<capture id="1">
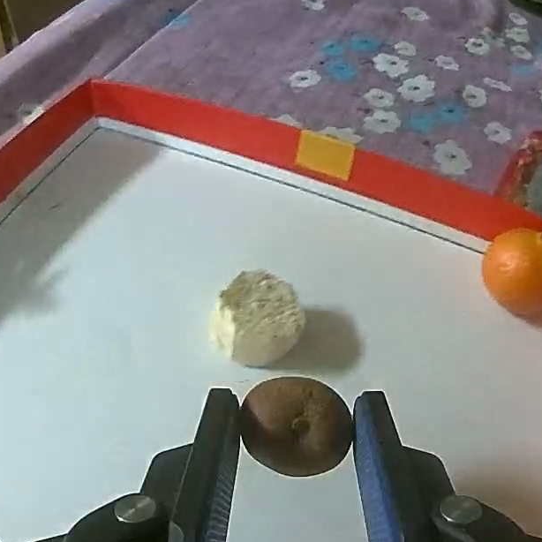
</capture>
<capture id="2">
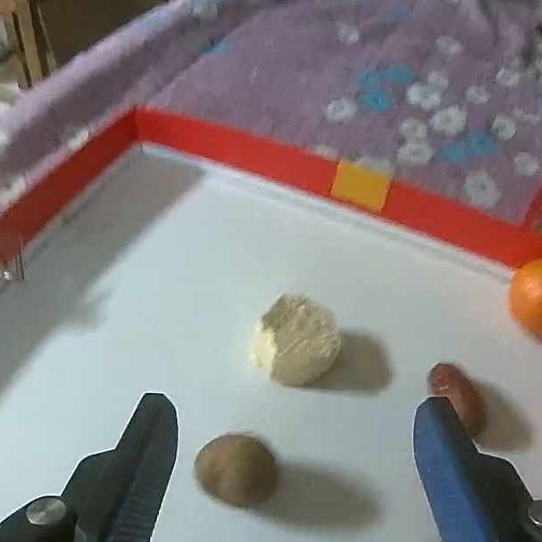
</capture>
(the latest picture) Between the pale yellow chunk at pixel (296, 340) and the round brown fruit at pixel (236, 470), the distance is 53 millimetres.
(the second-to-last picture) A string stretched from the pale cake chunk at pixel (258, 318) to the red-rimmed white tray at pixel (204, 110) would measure 111 millimetres.
